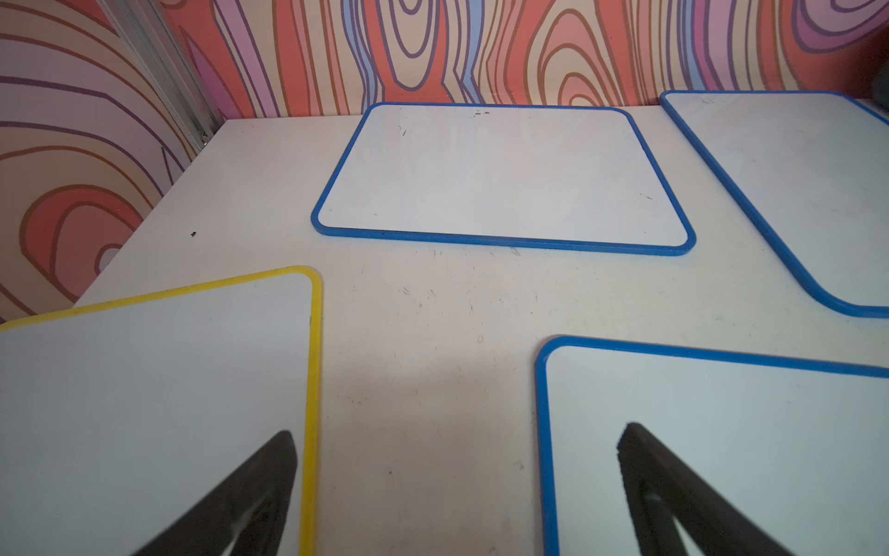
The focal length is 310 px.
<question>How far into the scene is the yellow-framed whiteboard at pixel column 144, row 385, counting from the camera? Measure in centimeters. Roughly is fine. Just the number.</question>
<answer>17</answer>
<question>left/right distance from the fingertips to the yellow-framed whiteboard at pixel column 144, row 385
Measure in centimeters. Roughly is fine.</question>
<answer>left: 17</answer>
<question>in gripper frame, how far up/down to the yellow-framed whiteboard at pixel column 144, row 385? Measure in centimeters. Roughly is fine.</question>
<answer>down: 4</answer>
